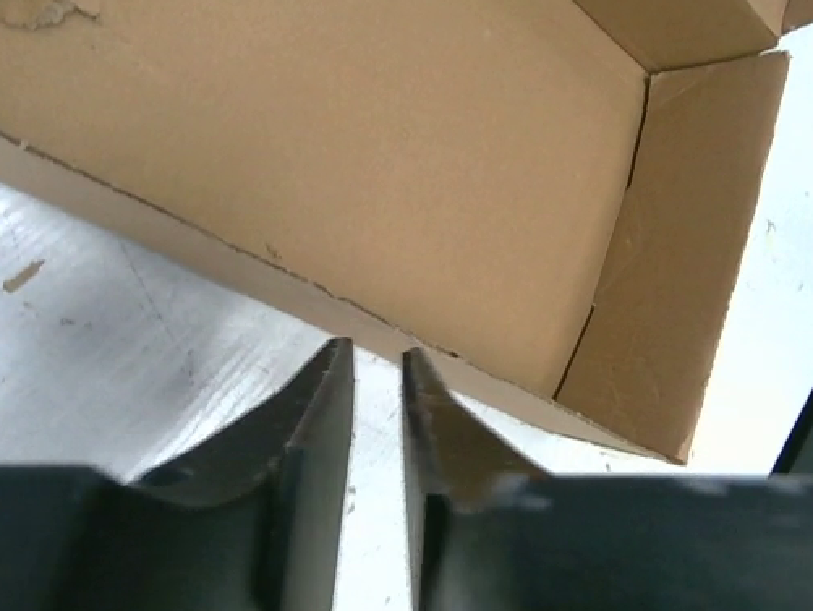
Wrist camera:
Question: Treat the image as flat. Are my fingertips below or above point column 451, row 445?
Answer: Above.

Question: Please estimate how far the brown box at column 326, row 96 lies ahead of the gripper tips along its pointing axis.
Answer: 0.110 meters.

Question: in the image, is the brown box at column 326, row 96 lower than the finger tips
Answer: No.

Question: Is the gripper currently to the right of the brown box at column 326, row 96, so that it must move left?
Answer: yes

